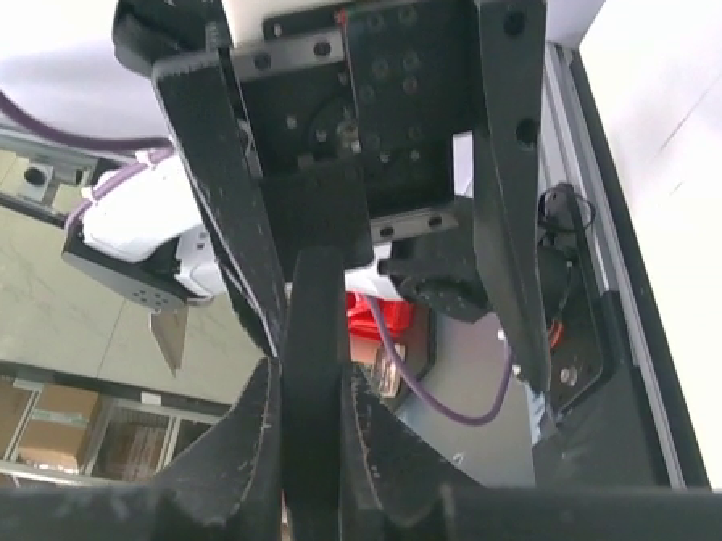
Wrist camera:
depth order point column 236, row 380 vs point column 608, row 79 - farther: Point column 236, row 380
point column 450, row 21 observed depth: 8 inches
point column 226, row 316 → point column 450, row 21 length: 109 inches
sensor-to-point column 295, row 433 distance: 5 inches
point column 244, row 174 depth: 8 inches
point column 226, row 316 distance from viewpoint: 113 inches
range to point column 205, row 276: 20 inches
